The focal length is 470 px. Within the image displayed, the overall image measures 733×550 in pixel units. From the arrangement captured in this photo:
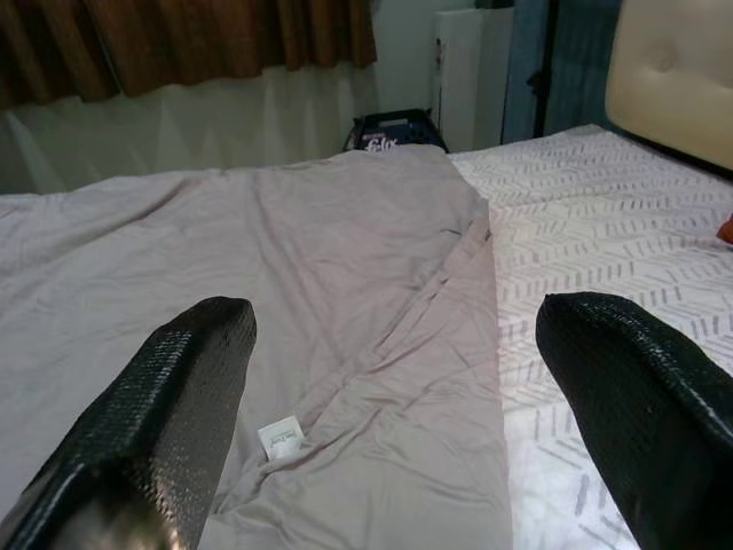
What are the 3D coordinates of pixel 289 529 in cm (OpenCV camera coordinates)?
(-5.6, 18.2, 32.5)

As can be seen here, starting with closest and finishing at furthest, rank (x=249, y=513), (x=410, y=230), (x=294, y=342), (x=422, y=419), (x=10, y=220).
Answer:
(x=249, y=513), (x=422, y=419), (x=294, y=342), (x=410, y=230), (x=10, y=220)

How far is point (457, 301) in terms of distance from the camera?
578 millimetres

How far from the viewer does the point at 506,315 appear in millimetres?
597

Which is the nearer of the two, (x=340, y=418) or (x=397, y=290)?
(x=340, y=418)

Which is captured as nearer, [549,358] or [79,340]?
[549,358]

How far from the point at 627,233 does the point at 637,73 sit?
0.468 m

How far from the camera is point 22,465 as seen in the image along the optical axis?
0.442 m

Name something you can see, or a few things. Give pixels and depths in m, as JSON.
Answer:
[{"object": "small white tag", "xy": [281, 438], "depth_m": 0.404}]

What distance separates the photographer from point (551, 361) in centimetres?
10.0

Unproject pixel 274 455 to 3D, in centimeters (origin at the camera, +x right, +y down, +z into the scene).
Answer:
(-8.0, 15.5, 39.0)

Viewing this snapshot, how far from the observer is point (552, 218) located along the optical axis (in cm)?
79.7

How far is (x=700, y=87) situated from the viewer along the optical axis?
2.772 ft

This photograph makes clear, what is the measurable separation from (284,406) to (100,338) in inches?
11.80

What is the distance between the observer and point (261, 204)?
0.899 meters

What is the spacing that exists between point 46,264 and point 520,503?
31.38 inches

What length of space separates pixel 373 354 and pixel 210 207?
1.805 ft

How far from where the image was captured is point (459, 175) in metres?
0.913
